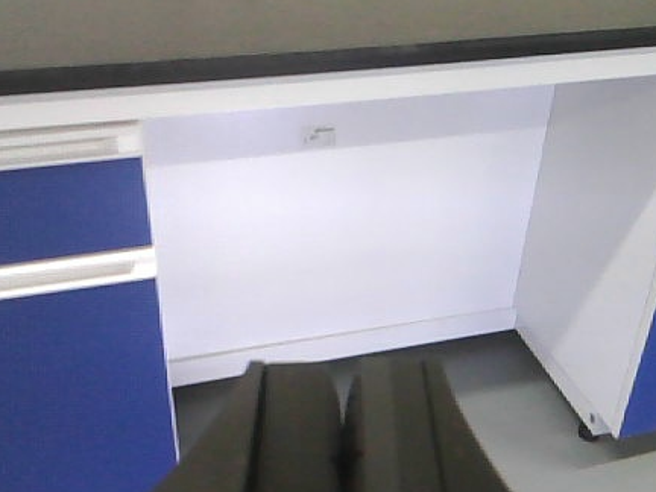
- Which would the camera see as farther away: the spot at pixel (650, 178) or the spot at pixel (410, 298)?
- The spot at pixel (410, 298)
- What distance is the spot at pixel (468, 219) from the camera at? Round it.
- 4 feet
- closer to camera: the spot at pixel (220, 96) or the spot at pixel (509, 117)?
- The spot at pixel (220, 96)
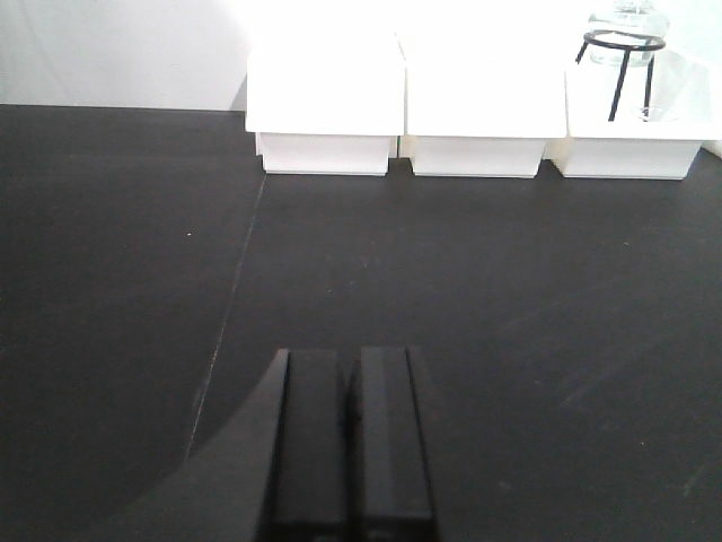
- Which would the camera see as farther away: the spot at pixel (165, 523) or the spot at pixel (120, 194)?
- The spot at pixel (120, 194)
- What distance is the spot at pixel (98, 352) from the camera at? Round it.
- 1 foot
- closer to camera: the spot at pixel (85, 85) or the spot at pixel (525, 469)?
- The spot at pixel (525, 469)
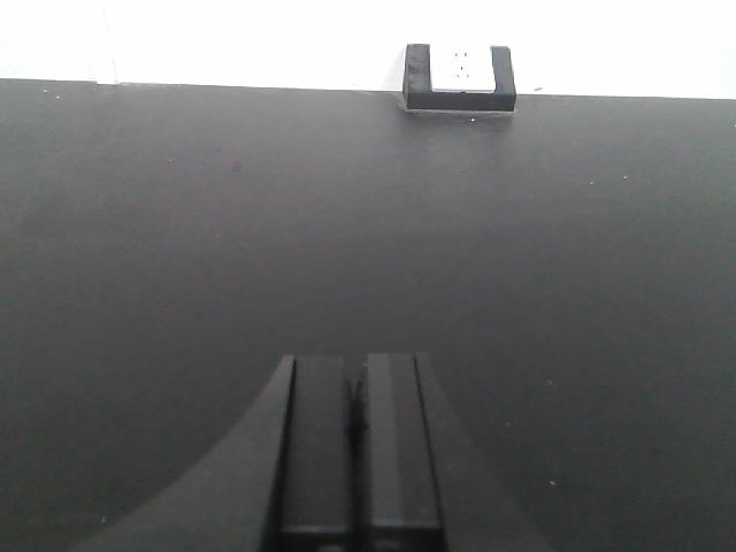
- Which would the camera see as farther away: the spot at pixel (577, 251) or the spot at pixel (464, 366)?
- The spot at pixel (577, 251)
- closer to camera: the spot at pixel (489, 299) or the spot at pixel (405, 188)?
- The spot at pixel (489, 299)
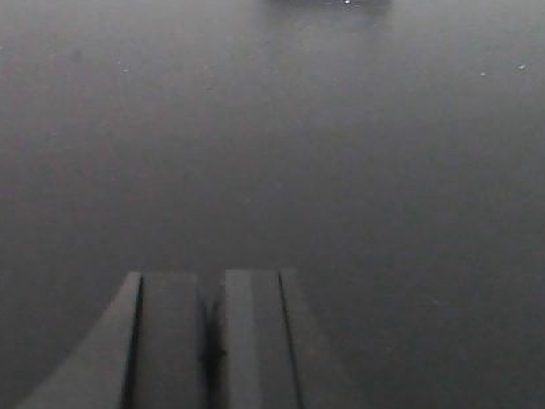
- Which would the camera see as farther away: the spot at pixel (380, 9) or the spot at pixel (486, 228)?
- The spot at pixel (380, 9)
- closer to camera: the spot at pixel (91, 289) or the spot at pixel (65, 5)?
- The spot at pixel (91, 289)
